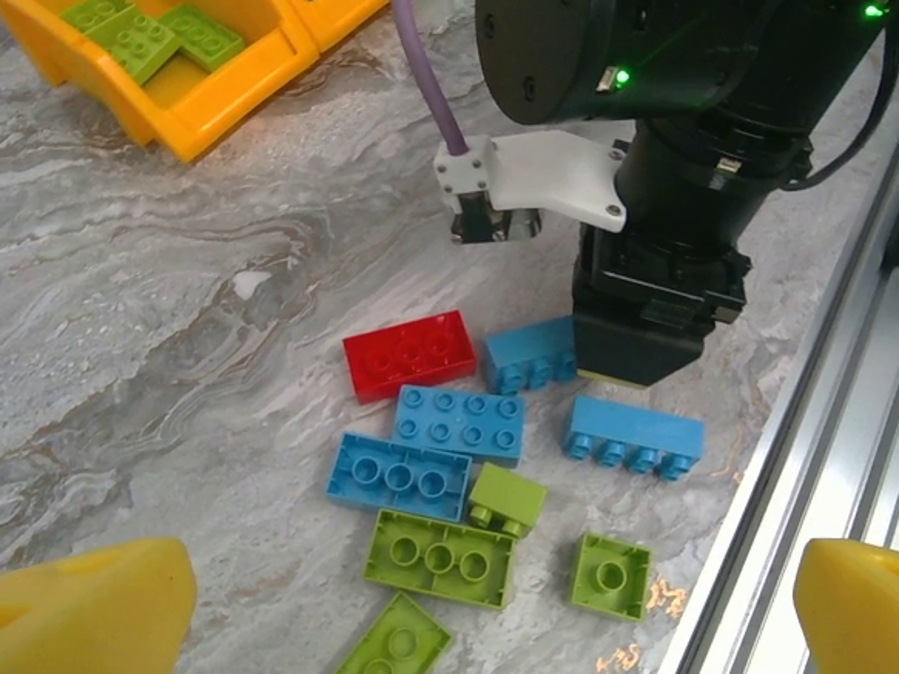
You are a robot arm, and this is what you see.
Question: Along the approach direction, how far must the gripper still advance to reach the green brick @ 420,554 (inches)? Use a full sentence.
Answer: Projected onto the approach axis, the distance from the fingertips to the green brick @ 420,554 comes to 5.4 in.

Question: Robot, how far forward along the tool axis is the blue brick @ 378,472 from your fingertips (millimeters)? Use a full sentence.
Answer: The axial distance from the jaws to the blue brick @ 378,472 is 162 mm.

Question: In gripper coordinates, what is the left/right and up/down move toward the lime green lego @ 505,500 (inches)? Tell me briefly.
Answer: You'd move 0.3 in to the right and 4.2 in down.

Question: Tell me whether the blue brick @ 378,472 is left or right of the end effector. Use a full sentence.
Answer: The lateral correction needed for the blue brick @ 378,472 is to the left.

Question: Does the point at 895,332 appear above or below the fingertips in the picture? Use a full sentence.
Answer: In the picture, the point at 895,332 is above the fingertips.

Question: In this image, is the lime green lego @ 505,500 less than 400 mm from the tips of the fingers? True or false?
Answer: True

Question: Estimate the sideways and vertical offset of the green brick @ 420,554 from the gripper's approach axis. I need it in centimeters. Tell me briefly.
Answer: You'd move 3.2 cm to the left and 13.1 cm down.

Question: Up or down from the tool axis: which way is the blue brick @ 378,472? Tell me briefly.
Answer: Move the gripper down.

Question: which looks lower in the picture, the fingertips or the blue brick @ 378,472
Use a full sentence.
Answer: The fingertips are lower in the picture.

